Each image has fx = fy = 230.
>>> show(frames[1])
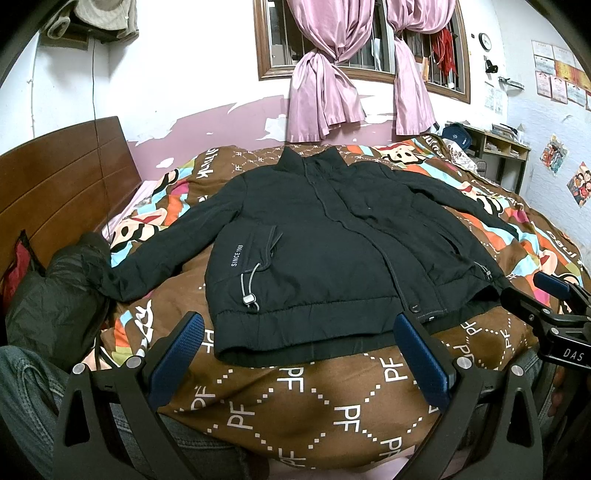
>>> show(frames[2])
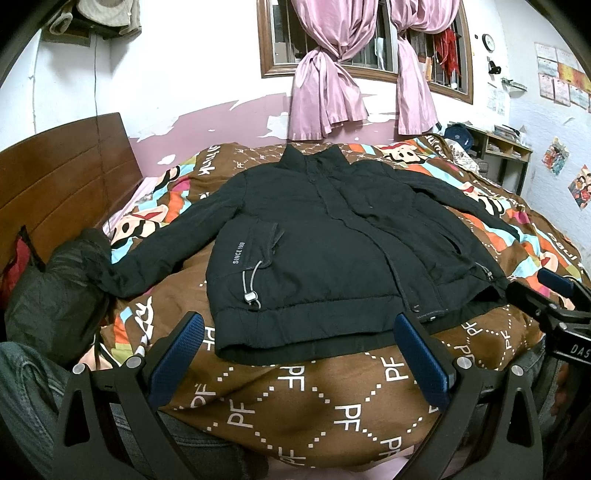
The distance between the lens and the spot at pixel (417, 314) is 22.1 cm.
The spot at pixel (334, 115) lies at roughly 111.1 cm from the camera.
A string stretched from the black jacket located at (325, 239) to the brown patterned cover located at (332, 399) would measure 19.4 cm.
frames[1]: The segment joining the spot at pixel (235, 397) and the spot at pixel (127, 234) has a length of 62.1 cm.
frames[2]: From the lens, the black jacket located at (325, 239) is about 29.6 cm away.
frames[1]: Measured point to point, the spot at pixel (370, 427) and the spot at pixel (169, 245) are 49.6 cm apart.
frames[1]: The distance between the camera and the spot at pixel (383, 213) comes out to 47.0 cm.
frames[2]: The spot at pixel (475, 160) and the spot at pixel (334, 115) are 100.9 cm apart.
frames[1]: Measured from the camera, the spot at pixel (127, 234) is 55.5 cm away.
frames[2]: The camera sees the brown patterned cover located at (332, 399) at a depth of 17.2 cm.
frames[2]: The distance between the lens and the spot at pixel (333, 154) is 70.5 cm.
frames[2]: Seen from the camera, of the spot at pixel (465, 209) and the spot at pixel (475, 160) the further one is the spot at pixel (475, 160).
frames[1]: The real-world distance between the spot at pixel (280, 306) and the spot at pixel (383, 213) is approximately 35.4 cm.
